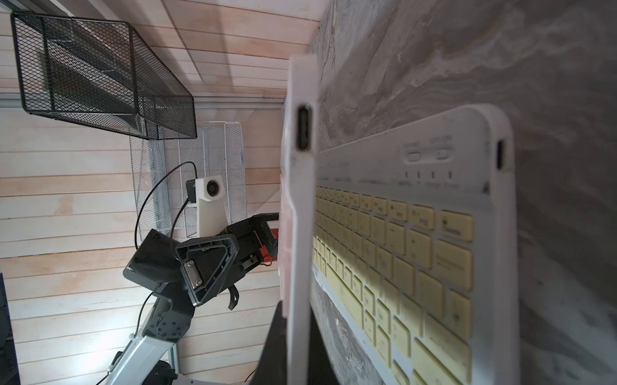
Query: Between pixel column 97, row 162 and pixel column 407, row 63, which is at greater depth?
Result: pixel column 97, row 162
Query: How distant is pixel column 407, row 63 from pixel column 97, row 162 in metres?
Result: 0.896
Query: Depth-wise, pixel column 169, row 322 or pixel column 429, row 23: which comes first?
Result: pixel column 429, row 23
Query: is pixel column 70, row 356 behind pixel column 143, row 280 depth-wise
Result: yes
